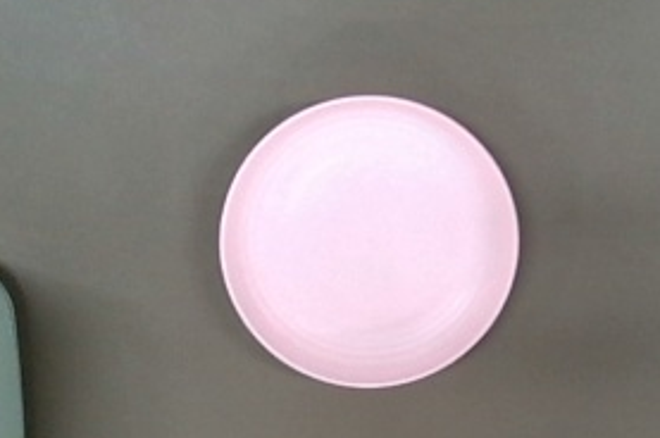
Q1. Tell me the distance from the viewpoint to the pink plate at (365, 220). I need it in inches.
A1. 25.0

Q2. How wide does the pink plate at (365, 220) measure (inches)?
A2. 7.9

